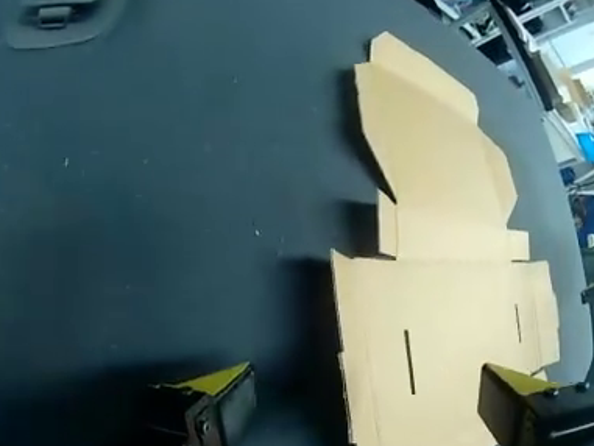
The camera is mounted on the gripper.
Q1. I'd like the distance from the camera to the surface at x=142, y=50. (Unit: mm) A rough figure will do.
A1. 157

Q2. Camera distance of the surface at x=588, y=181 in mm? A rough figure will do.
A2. 2854

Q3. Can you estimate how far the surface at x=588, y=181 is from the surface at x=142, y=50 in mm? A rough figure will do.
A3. 4543

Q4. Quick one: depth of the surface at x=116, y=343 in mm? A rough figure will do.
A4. 115

